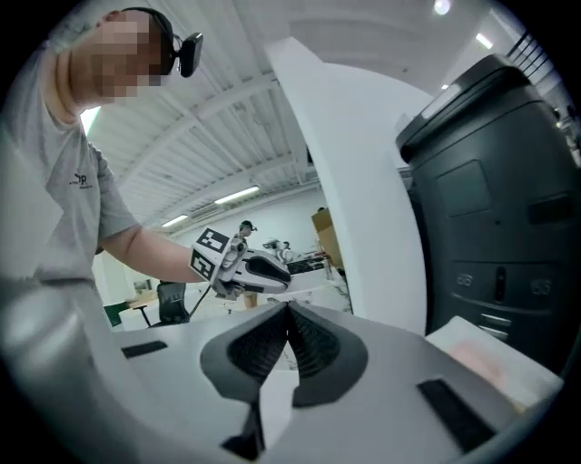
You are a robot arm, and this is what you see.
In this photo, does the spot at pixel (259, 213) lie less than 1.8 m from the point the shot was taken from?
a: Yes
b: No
b: No
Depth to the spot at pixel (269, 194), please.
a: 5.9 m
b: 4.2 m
b: 4.2 m
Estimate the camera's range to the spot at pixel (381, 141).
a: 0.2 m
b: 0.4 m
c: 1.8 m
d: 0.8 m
b: 0.4 m
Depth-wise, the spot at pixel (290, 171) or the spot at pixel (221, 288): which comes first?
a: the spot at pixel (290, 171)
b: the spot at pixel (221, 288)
b: the spot at pixel (221, 288)
